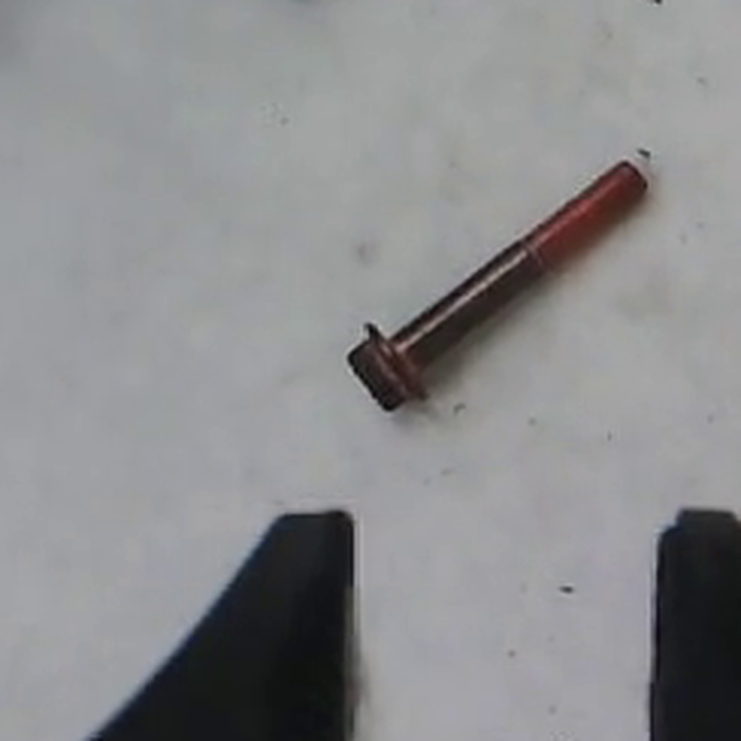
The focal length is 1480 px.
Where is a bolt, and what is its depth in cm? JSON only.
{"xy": [394, 364], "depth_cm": 31.2}
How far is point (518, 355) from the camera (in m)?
0.322
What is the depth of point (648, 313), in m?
0.319
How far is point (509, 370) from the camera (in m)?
0.321
